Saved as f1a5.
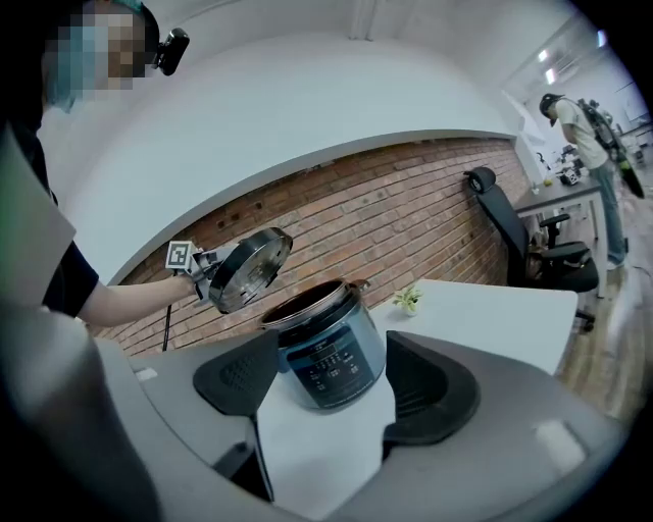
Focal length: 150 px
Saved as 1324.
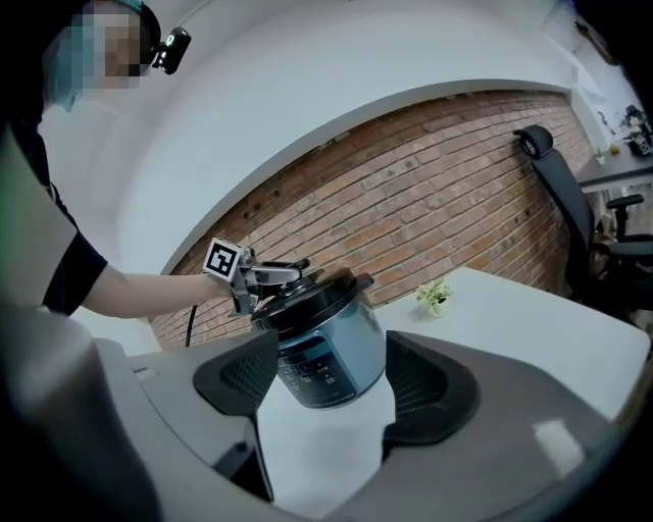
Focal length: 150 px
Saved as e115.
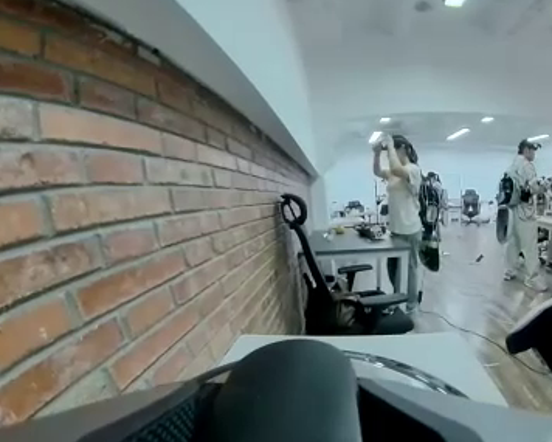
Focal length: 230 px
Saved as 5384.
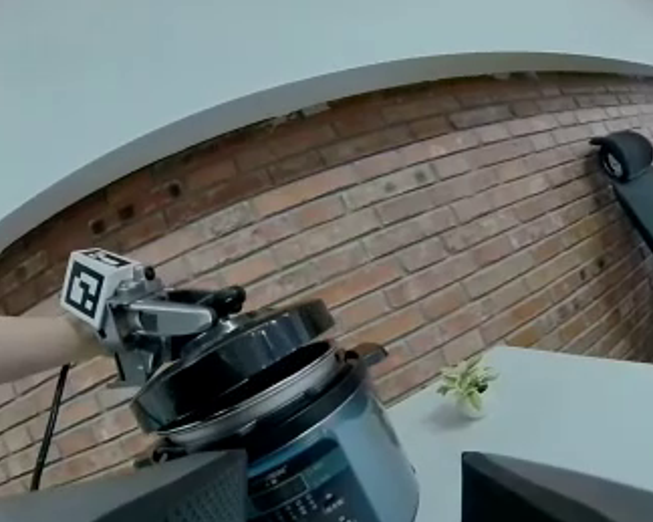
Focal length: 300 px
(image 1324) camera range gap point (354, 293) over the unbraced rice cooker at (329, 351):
2.4 inches
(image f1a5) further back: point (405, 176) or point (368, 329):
Point (405, 176)
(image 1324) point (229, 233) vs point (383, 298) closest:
Point (383, 298)
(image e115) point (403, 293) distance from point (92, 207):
49.4 inches
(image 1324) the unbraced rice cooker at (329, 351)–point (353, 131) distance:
29.3 inches
